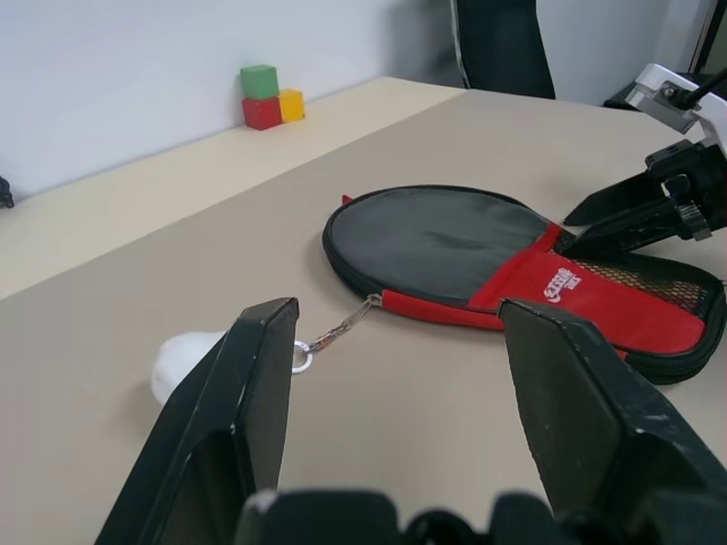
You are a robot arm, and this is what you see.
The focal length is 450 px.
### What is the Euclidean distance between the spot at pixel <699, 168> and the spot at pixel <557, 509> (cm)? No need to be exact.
28 cm

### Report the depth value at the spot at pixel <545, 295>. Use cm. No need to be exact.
28 cm

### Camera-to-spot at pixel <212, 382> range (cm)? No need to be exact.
7 cm

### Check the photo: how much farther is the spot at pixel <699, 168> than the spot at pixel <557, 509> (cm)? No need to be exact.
19 cm

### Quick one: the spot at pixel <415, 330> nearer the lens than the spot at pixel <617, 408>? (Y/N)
N

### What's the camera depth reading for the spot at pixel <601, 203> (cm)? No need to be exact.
35 cm

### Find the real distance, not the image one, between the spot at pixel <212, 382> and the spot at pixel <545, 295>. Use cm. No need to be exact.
25 cm

